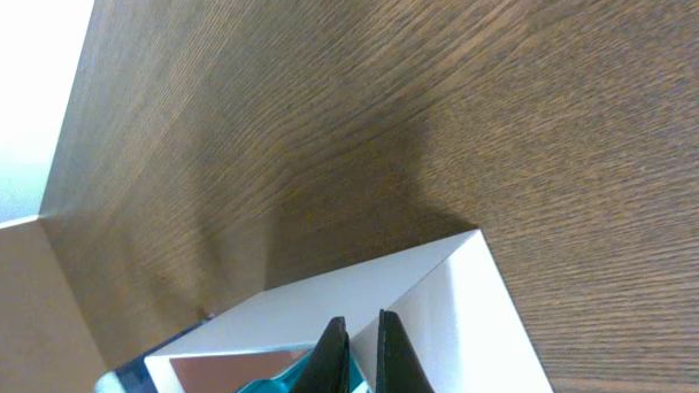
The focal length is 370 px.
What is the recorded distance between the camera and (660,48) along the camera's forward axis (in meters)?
0.113

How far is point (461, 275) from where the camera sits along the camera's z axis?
0.473 feet

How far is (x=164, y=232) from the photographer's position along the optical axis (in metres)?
0.391

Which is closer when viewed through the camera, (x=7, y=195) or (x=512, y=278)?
(x=512, y=278)

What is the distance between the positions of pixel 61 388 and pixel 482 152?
944mm

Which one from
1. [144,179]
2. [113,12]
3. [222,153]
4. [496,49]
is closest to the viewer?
[496,49]

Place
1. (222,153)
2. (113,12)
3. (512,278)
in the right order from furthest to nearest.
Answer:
(113,12), (222,153), (512,278)

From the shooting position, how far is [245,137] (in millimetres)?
257

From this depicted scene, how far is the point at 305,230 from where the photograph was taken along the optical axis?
0.800 ft

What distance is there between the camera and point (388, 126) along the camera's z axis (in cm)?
18.2

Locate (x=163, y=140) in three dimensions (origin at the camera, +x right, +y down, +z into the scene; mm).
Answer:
(-168, -50, 336)

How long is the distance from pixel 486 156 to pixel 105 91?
1.325 ft

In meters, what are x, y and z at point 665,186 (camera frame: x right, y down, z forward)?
(0.104, -0.003, 0.121)

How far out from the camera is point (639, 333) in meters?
0.137

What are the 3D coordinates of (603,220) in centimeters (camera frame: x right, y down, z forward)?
(9.3, 0.9, 13.5)

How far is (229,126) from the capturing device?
266 millimetres

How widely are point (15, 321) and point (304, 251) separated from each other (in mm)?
805

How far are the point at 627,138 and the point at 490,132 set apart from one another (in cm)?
4.6

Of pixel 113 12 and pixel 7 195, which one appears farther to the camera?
pixel 7 195

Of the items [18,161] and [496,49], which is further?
[18,161]

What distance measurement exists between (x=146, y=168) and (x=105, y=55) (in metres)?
0.118

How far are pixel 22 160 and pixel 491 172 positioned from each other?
0.688 metres

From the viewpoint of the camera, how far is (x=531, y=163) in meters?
0.145
